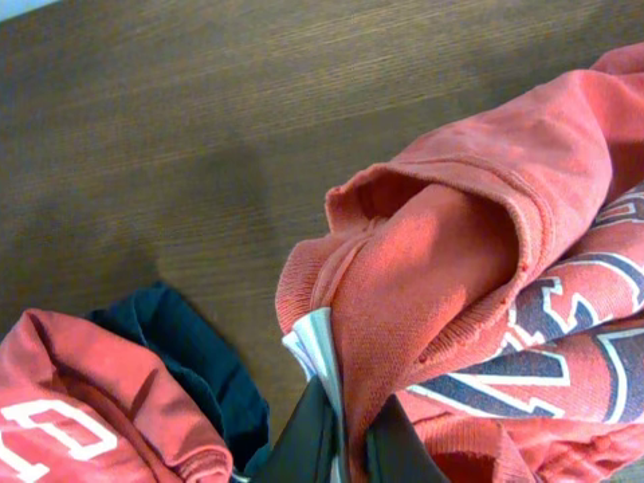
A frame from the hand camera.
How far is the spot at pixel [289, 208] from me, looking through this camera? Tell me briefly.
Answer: Maybe 0.281 m.
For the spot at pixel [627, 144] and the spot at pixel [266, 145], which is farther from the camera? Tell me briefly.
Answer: That would be the spot at pixel [266, 145].
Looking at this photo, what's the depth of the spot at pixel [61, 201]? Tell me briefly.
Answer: Estimated at 0.334 m.
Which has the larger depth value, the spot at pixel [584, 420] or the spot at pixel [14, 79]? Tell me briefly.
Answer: Farther: the spot at pixel [14, 79]
